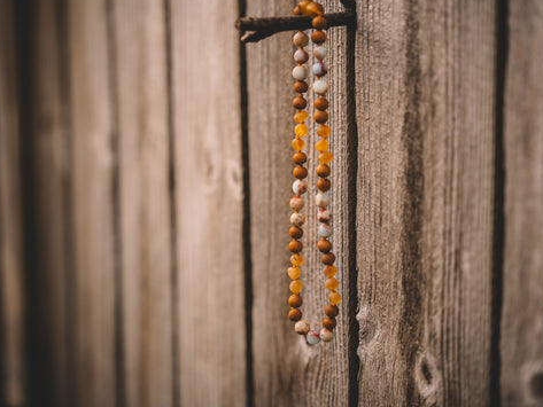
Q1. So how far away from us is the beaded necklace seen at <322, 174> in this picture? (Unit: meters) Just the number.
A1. 0.242

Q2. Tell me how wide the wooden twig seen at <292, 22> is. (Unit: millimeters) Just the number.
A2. 7

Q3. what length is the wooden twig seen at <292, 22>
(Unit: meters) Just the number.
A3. 0.056

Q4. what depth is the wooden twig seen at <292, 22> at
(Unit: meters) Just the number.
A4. 0.227

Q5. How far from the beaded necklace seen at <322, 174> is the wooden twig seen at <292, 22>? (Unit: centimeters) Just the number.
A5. 7.8

